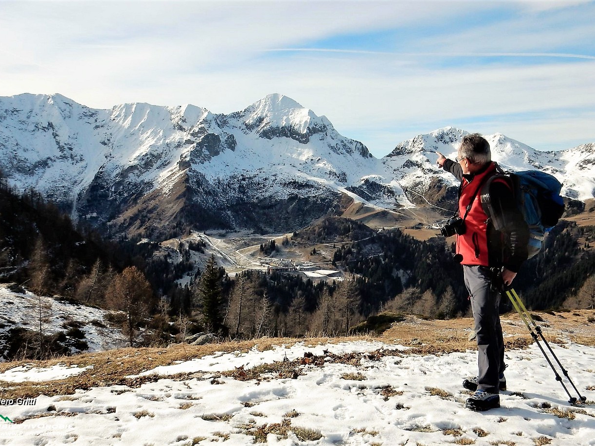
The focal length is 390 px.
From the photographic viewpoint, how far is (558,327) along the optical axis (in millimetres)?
34595

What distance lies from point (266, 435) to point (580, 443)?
432 centimetres

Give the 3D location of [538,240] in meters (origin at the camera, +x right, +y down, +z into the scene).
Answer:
(3.67, 0.28, 5.90)

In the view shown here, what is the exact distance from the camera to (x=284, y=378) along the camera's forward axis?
27.5 ft

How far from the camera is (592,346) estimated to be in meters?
13.0

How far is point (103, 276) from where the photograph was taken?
74257mm

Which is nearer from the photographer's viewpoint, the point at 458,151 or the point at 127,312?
the point at 458,151

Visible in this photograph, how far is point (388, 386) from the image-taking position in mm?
7733

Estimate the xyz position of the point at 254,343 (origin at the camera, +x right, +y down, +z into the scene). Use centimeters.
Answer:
(-138, 388, 1243)

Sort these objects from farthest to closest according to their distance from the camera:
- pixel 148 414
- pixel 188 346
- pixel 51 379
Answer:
pixel 188 346 → pixel 51 379 → pixel 148 414

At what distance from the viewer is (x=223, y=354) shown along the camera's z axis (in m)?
11.2

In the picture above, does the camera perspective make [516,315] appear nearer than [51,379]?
No

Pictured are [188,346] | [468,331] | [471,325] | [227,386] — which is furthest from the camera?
[471,325]

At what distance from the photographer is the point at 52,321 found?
107 ft

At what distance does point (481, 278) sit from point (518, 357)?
5534 millimetres

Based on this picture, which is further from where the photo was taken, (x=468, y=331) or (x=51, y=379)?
(x=468, y=331)

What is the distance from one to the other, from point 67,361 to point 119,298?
1414 inches

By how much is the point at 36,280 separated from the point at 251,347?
52050mm

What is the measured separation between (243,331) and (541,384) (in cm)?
6584

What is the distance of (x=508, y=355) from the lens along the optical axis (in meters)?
10.5

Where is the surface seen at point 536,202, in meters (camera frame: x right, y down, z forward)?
(3.62, -0.32, 5.87)

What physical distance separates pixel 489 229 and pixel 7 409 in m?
8.52

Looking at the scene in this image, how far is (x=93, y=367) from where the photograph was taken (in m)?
10.3
